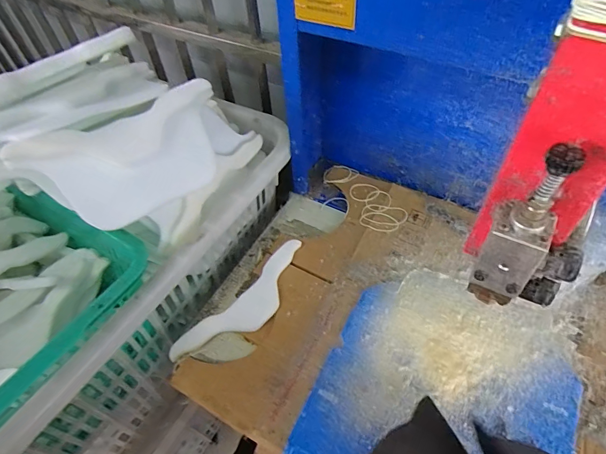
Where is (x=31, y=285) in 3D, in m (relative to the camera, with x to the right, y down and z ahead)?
(-0.380, 0.082, 0.529)

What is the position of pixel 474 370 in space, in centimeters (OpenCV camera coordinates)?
(22.2, 18.6, 48.9)

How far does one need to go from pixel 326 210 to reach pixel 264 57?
31.1 cm

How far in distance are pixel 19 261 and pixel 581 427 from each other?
0.77m

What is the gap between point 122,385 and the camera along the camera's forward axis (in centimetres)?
54.0

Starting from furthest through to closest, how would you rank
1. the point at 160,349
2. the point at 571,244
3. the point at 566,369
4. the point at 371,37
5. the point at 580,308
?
1. the point at 160,349
2. the point at 580,308
3. the point at 566,369
4. the point at 371,37
5. the point at 571,244

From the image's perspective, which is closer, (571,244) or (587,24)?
(587,24)

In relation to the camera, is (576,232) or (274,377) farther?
(274,377)

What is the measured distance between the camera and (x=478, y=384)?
48.0cm

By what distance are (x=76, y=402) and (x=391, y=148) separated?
0.61 metres

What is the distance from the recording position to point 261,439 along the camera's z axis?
0.47m

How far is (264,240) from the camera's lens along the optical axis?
26.03 inches

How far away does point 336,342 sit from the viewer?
0.53 m

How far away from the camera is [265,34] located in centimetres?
67.8

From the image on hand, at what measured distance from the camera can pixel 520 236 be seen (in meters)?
0.25

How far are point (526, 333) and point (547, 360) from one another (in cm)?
4.1

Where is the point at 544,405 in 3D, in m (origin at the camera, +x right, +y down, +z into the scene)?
(0.295, 0.218, 0.462)

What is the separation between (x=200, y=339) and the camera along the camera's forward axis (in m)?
0.55

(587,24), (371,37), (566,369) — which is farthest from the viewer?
(566,369)

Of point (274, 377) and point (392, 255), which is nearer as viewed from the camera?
point (274, 377)

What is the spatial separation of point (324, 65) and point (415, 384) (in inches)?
19.30

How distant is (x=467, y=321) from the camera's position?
53.1 centimetres

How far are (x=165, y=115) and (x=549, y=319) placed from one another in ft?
1.95
